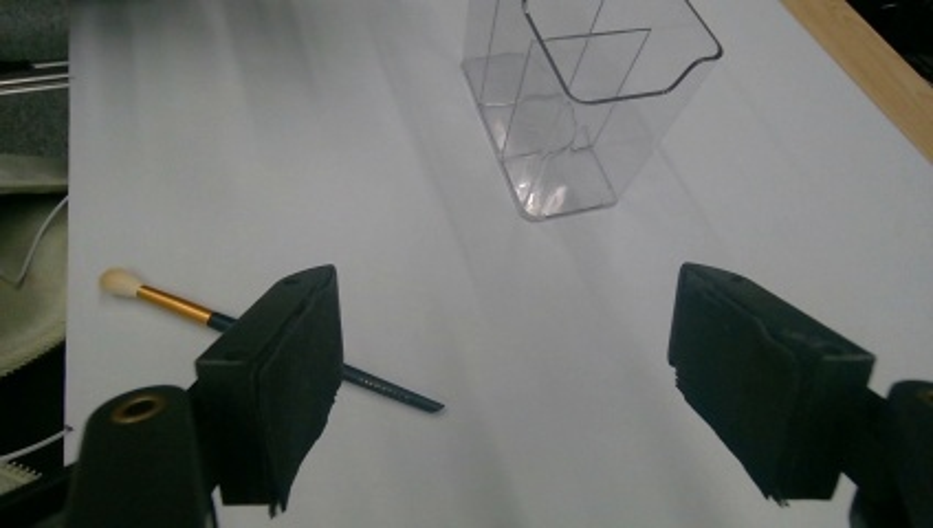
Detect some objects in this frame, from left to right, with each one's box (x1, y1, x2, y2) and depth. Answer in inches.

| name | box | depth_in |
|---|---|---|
| makeup brush | [99, 268, 444, 414] | 8.3 |
| clear plastic organizer | [462, 0, 722, 220] | 7.1 |

